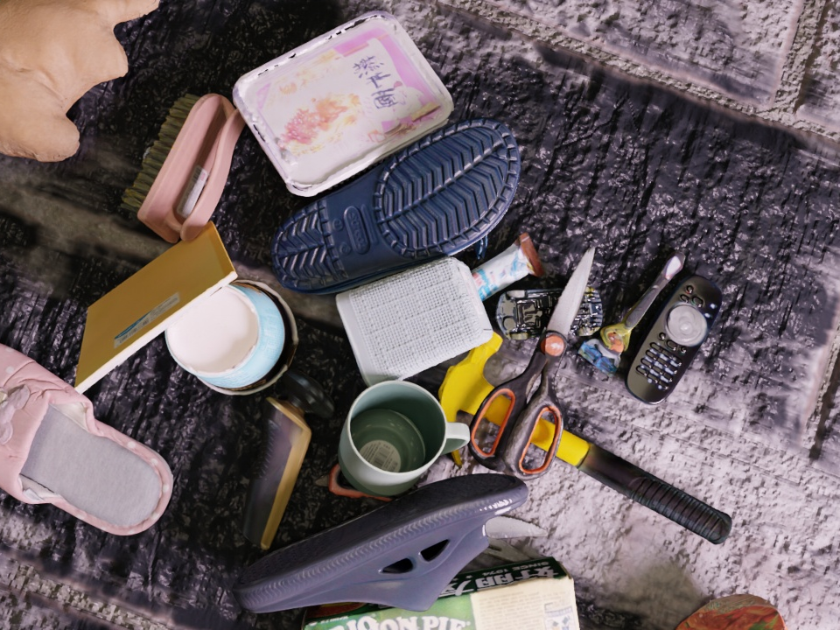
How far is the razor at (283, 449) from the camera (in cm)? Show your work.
Opposite edges: (316, 382), (244, 535)
Physical size across the view ≈ 15.6 cm
Size in pixels = √((316 - 244)² + (535 - 382)²) = 169 px
Focal length ≈ 800 px
Distance = focal length × physical size / size in pixels = 800 × 15.6 / 169 = 73.8 cm
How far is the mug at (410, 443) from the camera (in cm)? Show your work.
Opposite edges: (342, 474), (436, 399)
Physical size across the view ≈ 10.6 cm
Size in pixels = √((436 - 342)² + (474 - 399)²) = 120 px
Distance = focal length × physical size / size in pixels = 800 × 10.6 / 120 = 70.7 cm
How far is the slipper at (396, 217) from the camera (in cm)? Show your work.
Opposite edges: (279, 282), (519, 149)
Physical size across the view ≈ 25.4 cm
Size in pixels = √((519 - 279)² + (282 - 149)²) = 274 px
Distance = focal length × physical size / size in pixels = 800 × 25.4 / 274 = 74.2 cm
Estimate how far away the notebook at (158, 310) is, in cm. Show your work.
Opposite edges: (76, 365), (227, 252)
Physical size across the view ≈ 16.0 cm
Size in pixels = √((227 - 76)² + (365 - 252)²) = 189 px
Distance = focal length × physical size / size in pixels = 800 × 16.0 / 189 = 67.7 cm
